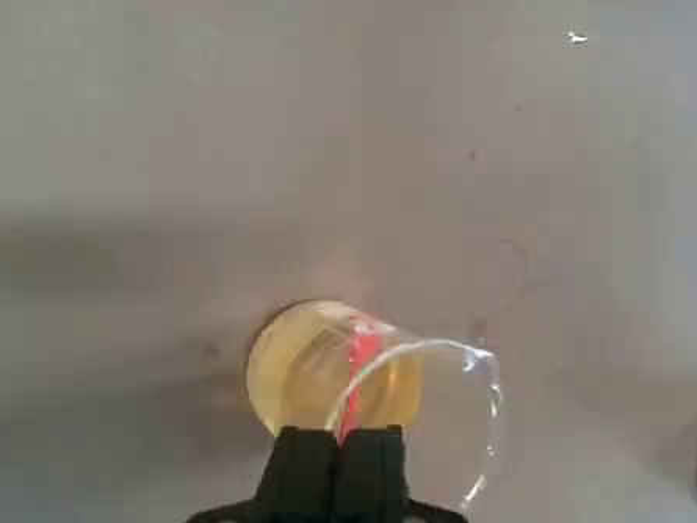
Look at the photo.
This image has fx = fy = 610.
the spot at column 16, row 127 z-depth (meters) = 0.228
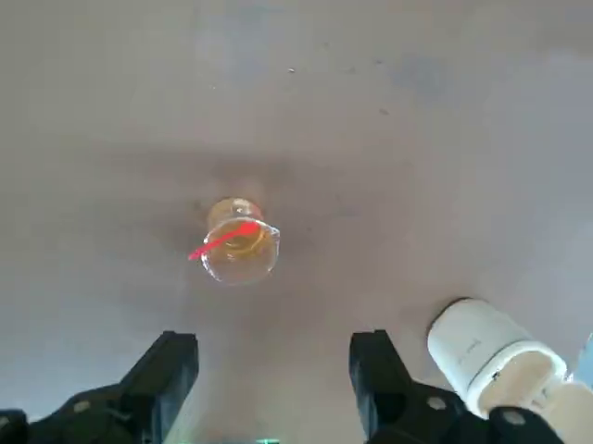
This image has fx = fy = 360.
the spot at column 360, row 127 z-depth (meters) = 0.447
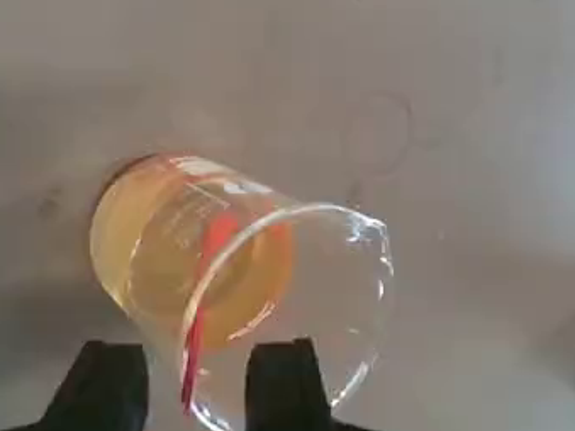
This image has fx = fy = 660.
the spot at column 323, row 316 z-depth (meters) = 0.243
